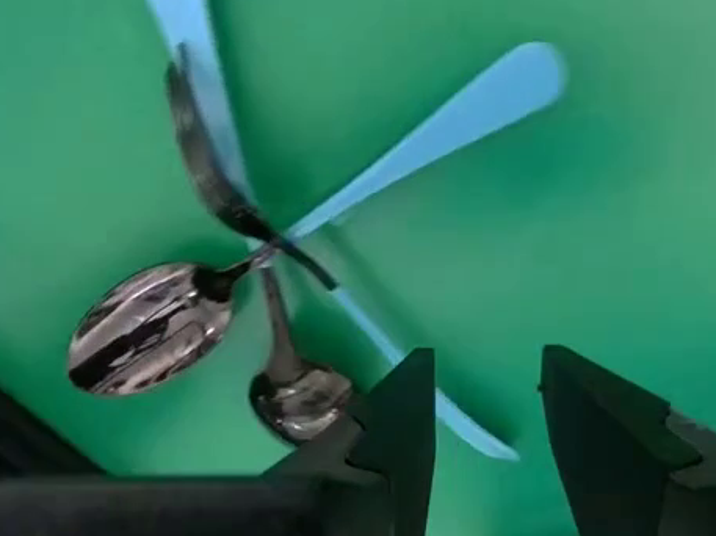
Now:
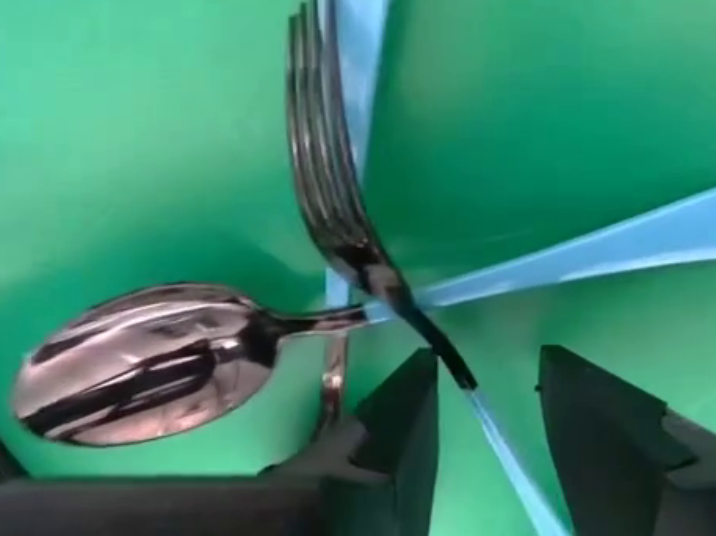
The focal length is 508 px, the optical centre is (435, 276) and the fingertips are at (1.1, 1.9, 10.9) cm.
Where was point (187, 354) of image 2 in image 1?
[172, 306]
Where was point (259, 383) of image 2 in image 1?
[227, 317]
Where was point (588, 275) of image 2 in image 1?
[399, 178]
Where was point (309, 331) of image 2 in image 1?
[248, 271]
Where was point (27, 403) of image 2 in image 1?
[79, 361]
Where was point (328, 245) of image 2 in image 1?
[214, 211]
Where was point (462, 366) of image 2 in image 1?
[327, 275]
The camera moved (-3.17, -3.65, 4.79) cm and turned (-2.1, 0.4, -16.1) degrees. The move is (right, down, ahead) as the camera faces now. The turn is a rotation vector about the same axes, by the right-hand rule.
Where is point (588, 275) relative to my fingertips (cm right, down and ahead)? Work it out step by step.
Same point in image 1: (399, 178)
Lens distortion: small
Corrected for the turn = (399, 178) rotated by (2.1, -0.4, 16.1) degrees = (427, 152)
Parallax in x = 427 − 588 = -161 px
Pixels from centre = 427 − 435 = -8 px
Depth = (focal length × move right − pixels from centre × move ahead) / parallax = (508 × (-3.17) − (-8) × 4.79) / (-161) = (-1610.36 − (-38.32)) / (-161) = -1572.04 / (-161) = 9.8 cm
Right of the camera = (x − centre x) × depth / focal length = (588 − 435) × 9.8 / 508 = 3.0 cm
Down from the camera = (y − centre y) × depth / focal length = (275 − 276) × 9.8 / 508 = 0.0 cm
Offset = (right, down, depth) − fingertips = (3.0, 0.0, 9.8) − (1.1, 1.9, 10.9) = (1.9, -1.9, -1.1) cm
Is that point where the fingertips would close? no
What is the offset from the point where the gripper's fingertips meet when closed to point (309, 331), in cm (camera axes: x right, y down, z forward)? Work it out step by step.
Same point in image 1: (248, 271)
Lens distortion: small
Corrected for the turn = (248, 271) rotated by (2.1, -0.4, 16.1) degrees = (255, 200)
Parallax in y = 200 − 331 = -131 px
Pixels from centre = 200 − 276 = -76 px
Depth = (focal length × move down − pixels from centre × move ahead) / parallax = (508 × (-3.65) − (-76) × 4.79) / (-131) = (-1854.2 − (-364.04)) / (-131) = -1490.16 / (-131) = 11.4 cm
Right of the camera = (x − centre x) × depth / focal length = (309 − 435) × 11.4 / 508 = -2.8 cm
Down from the camera = (y − centre y) × depth / focal length = (331 − 276) × 11.4 / 508 = 1.2 cm
Offset = (right, down, depth) − fingertips = (-2.8, 1.2, 11.4) − (1.1, 1.9, 10.9) = (-3.9, -0.7, 0.5) cm
Is that point where the fingertips would close? maybe
